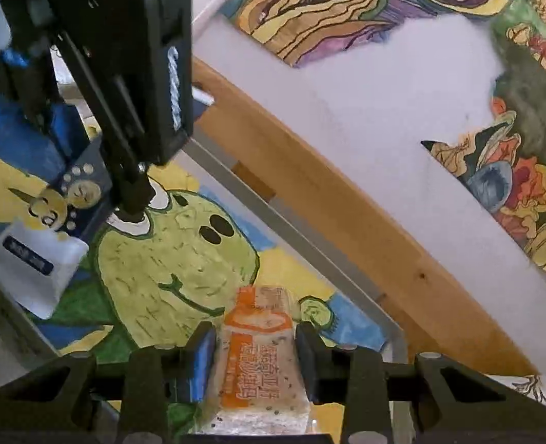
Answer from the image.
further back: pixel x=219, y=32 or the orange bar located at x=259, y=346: pixel x=219, y=32
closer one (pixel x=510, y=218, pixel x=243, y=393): pixel x=243, y=393
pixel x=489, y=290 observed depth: 38.3 centimeters
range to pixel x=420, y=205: 40.0 centimeters
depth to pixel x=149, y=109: 12.3 centimeters
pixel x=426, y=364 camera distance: 8.3 centimeters
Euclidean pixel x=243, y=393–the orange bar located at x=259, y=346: 2.4 centimeters
